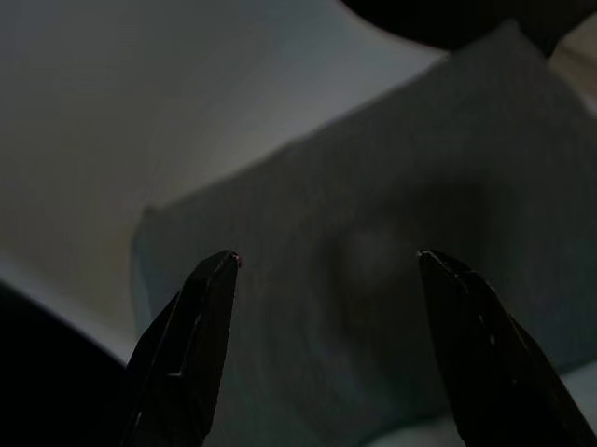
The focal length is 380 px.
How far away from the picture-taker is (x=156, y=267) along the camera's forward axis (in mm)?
313

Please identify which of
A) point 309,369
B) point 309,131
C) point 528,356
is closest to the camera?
point 528,356

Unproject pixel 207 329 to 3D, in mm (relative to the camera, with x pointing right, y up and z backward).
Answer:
(-20, -23, -82)

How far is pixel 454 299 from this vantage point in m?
0.090

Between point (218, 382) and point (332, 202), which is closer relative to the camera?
point (218, 382)

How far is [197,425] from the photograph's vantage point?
79 mm

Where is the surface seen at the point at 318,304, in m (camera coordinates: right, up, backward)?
(0.012, -0.058, -0.270)

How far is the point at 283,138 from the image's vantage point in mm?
378

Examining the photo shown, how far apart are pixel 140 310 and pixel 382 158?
0.754 ft

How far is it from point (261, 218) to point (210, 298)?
227 mm

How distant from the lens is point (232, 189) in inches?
13.35

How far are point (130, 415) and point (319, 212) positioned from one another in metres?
0.244

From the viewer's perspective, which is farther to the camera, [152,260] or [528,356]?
[152,260]

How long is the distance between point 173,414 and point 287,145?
30.4 cm

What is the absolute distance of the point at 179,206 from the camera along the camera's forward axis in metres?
0.341

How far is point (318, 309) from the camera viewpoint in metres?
0.269

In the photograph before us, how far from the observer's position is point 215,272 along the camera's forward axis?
0.093 metres

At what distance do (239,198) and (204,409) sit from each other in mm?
259

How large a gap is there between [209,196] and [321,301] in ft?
0.467

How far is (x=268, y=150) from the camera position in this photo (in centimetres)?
36.8

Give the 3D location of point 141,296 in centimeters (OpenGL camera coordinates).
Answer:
(-13.0, -6.0, -30.9)

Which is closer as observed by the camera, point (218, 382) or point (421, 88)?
point (218, 382)

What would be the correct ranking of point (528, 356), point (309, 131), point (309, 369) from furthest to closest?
point (309, 131)
point (309, 369)
point (528, 356)
